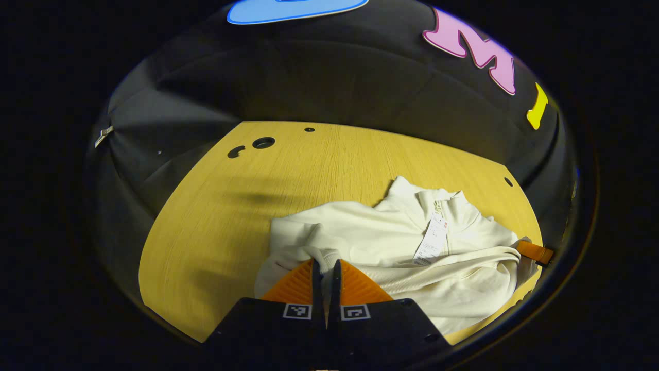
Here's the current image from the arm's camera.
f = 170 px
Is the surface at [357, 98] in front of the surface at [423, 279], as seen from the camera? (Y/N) N
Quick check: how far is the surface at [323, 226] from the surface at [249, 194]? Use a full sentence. As the crow flies, the surface at [323, 226] to the surface at [249, 194] is 14.1 centimetres.
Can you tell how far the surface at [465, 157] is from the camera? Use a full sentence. From the lens, the surface at [465, 157] is about 38.7 centimetres away.
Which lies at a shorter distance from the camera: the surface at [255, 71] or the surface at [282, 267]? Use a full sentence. Between the surface at [282, 267] and the surface at [255, 71], the nearer to the camera turns out to be the surface at [282, 267].
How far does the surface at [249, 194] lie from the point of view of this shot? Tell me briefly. The surface at [249, 194] is at a depth of 25.5 centimetres.
